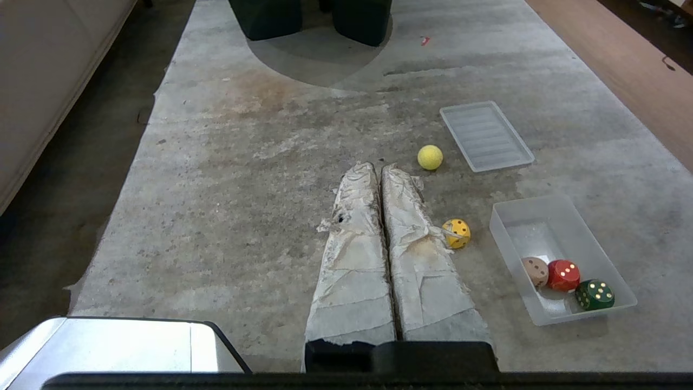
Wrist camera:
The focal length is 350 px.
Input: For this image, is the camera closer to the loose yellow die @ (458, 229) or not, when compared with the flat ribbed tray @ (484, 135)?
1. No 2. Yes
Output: 2. Yes
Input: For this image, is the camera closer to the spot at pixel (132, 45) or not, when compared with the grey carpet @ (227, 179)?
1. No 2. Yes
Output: 1. No
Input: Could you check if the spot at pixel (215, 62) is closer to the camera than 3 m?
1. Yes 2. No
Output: 1. Yes
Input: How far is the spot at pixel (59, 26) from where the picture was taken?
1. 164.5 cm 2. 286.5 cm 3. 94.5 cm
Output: 3. 94.5 cm
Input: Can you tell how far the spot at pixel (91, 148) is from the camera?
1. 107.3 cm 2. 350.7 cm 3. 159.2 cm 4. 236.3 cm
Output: 1. 107.3 cm
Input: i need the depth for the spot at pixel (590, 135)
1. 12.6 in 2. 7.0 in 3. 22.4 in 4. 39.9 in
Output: 4. 39.9 in
